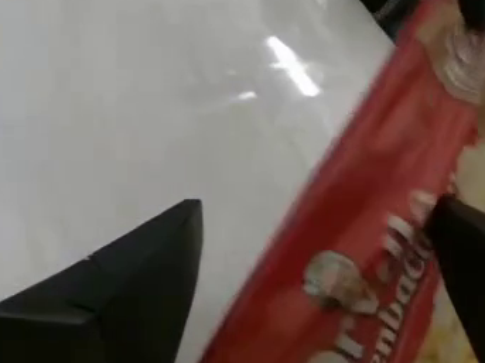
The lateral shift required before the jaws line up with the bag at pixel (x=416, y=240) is 0.020 metres to the right.
